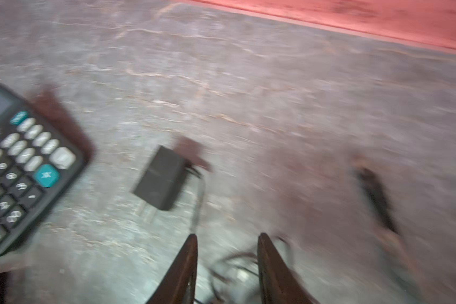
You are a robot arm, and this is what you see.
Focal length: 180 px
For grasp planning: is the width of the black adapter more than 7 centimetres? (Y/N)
N
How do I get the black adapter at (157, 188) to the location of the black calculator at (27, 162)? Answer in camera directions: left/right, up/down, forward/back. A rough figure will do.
left: 15 centimetres; up: 2 centimetres; forward: 3 centimetres
